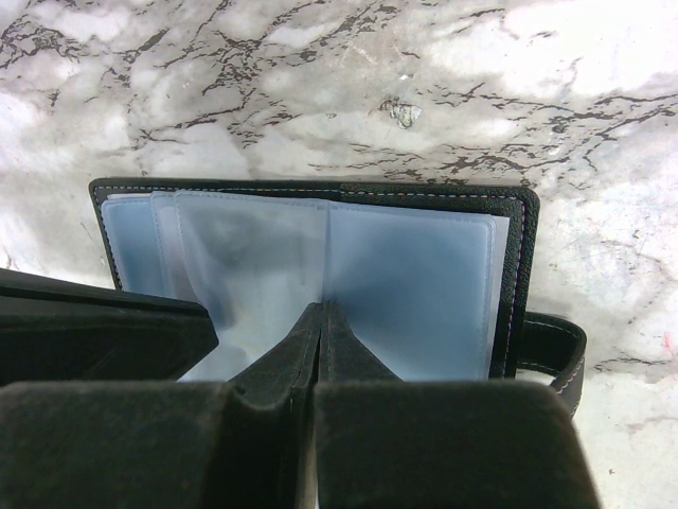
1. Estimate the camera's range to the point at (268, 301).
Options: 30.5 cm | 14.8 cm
14.8 cm
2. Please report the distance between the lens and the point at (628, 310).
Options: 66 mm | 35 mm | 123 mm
123 mm
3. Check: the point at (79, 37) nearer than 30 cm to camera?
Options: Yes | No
Yes
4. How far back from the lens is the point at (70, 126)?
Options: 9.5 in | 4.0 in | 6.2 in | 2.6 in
6.2 in
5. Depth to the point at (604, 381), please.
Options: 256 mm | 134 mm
134 mm
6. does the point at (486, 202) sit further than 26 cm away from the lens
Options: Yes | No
No
